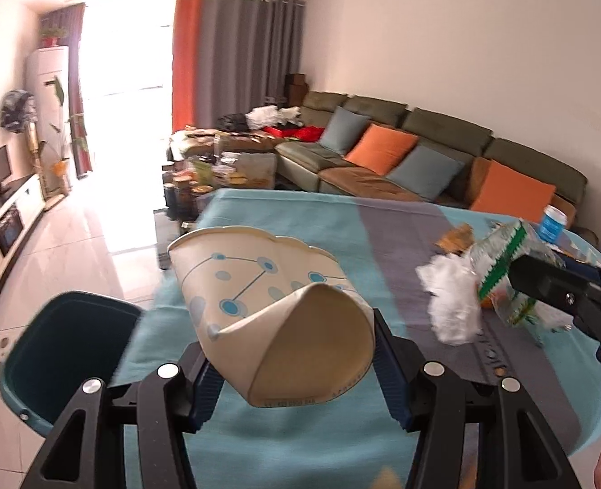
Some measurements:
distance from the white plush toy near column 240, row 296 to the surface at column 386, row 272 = No white plush toy in view
the sofa near column 448, row 129 range from camera = 1.59 meters
the surface at column 132, row 256 depth beyond the crumpled paper cup near column 270, row 315 = 1.41 meters
